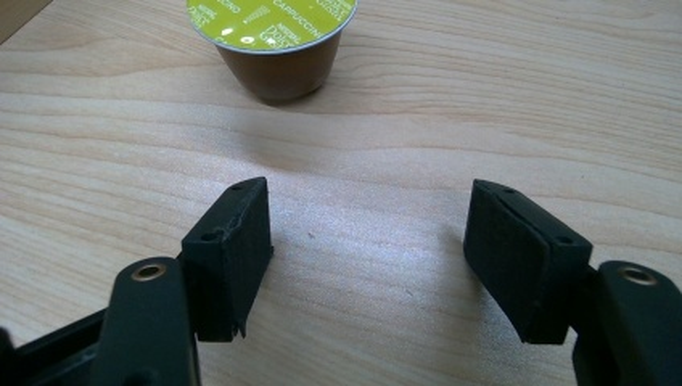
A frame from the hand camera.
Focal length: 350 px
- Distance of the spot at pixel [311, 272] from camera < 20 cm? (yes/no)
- yes
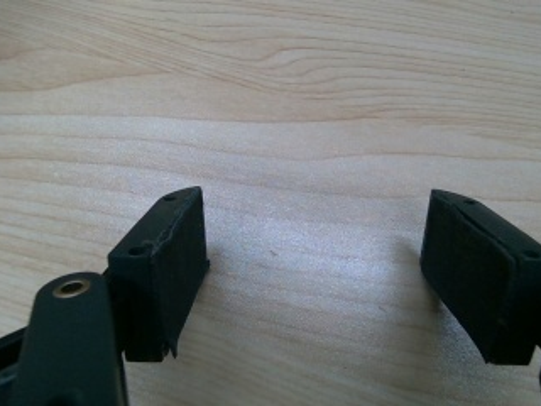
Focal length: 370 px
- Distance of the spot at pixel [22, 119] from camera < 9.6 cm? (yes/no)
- no
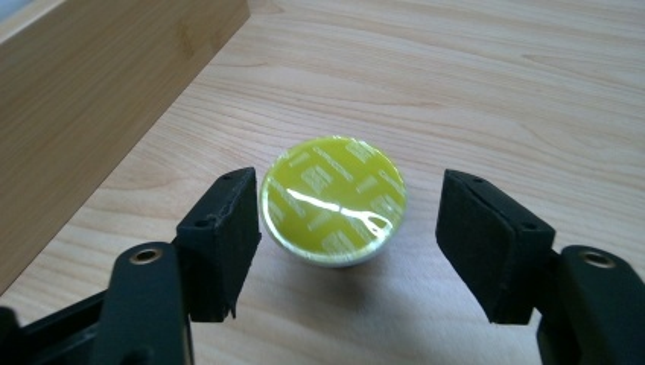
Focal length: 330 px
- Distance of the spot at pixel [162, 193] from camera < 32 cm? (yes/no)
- yes
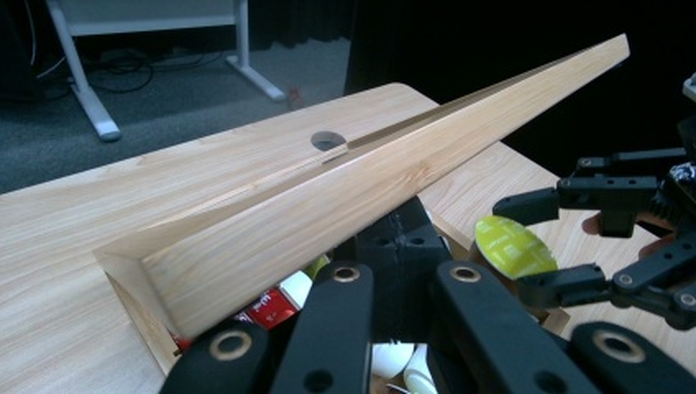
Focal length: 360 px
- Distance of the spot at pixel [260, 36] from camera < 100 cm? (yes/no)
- no
